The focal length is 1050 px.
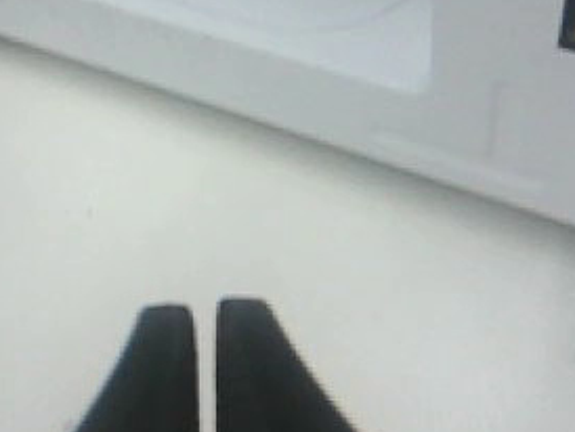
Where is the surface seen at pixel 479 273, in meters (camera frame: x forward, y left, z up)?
(0.255, -0.044, -0.013)

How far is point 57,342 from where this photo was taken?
0.249 m

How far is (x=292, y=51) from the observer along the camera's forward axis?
0.798ft

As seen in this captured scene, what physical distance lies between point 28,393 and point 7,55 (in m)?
0.112

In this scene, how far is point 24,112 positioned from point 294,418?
0.220 metres

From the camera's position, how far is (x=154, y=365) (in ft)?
0.332

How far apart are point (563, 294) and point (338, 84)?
0.070m

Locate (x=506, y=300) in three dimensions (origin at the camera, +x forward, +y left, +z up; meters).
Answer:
(0.250, -0.049, -0.019)

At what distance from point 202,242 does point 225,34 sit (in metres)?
0.053

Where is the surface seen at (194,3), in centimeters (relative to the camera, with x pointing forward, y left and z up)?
(25.9, 2.3, 5.3)

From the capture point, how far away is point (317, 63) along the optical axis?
0.239 metres

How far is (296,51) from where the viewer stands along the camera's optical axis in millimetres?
243

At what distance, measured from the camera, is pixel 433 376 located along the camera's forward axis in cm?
24.0

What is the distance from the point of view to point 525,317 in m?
0.247

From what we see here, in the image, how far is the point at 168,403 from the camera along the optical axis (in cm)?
9.5

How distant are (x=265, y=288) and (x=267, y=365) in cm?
15.4

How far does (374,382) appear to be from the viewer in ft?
0.786

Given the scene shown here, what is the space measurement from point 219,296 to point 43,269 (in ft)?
0.151
